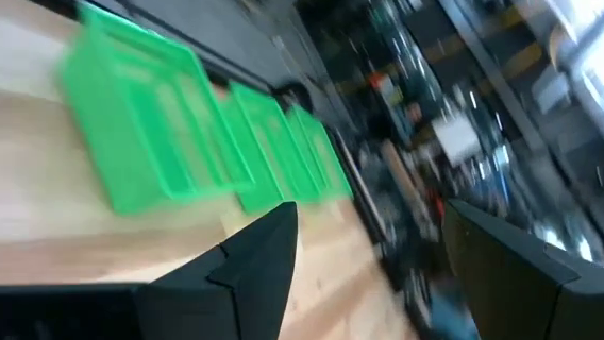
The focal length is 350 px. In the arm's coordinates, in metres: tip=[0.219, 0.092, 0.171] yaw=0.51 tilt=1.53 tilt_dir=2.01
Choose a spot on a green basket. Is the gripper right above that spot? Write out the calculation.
Green basket: at (166, 153)
Spot straight below the gripper: below the image
Gap right in the image ≈ -0.027 m
Gap up in the image ≈ 0.202 m
Image right, in the arm's axes = (cos(yaw), sin(yaw)) = (cos(0.51), sin(0.51)) = (0.873, 0.488)
Image up, in the arm's axes = (-sin(yaw), cos(yaw)) = (-0.488, 0.873)
Move = gap right × image right + gap up × image up = -0.027 × (0.873, 0.488) + 0.202 × (-0.488, 0.873) = (-0.122, 0.163) m
New position = tip + move = (0.219, 0.092) + (-0.122, 0.163) = (0.097, 0.255) m
Distance to move = √((-0.122)² + 0.163²) = 0.204 m
Lined up (within 0.02 m)? 0.204 ≥ 0.02, so no
